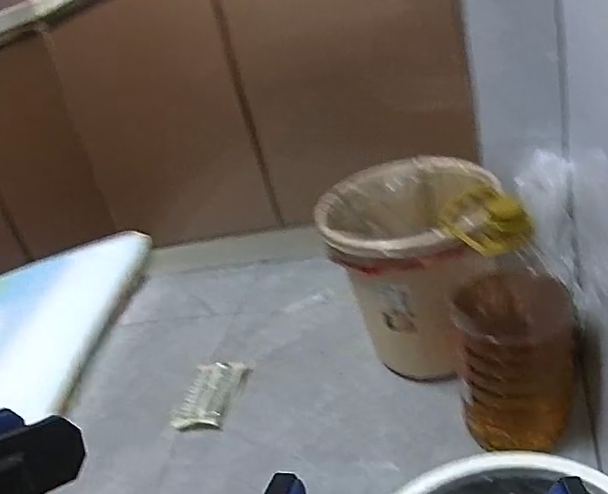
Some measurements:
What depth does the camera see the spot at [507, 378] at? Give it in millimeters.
Approximately 575 millimeters.
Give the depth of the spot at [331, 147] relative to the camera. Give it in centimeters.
Looks like 108.0 centimeters.
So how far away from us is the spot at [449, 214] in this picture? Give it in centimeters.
Around 58.7 centimeters.
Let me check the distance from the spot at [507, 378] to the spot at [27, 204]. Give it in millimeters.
roughly 1001 millimeters
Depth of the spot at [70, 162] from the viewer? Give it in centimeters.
Depth: 118.4 centimeters.
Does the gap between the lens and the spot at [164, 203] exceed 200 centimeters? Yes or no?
No
